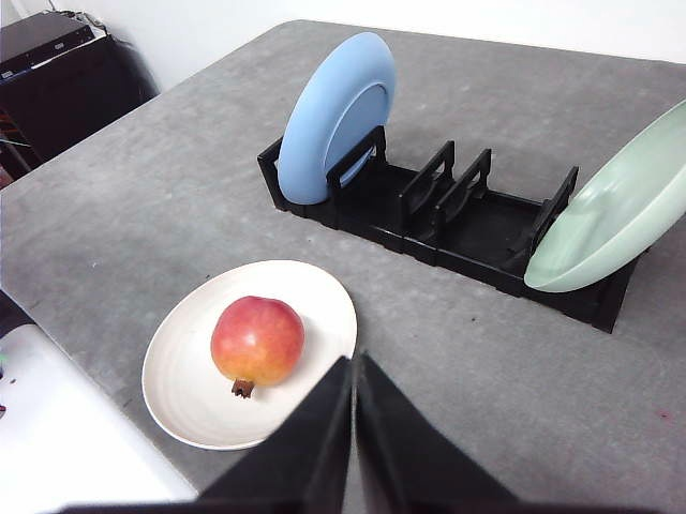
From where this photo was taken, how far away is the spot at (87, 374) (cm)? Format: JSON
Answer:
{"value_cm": 48.5}
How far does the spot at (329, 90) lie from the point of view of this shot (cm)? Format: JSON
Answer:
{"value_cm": 45.0}
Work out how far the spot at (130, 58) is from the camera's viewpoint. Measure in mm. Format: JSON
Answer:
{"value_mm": 1776}
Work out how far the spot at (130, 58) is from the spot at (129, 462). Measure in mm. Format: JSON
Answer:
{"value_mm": 1744}
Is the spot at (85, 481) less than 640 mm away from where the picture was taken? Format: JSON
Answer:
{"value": true}
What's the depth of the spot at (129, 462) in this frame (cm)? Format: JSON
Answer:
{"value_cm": 41.4}
